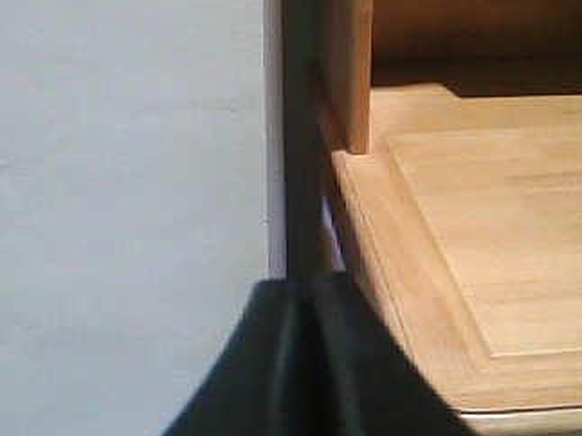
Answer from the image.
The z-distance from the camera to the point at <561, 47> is 0.921 metres.
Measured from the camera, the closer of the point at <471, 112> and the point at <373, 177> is the point at <373, 177>.
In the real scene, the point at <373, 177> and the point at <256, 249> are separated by 0.127 metres, point to point.
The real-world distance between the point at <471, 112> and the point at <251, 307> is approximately 0.705 metres.
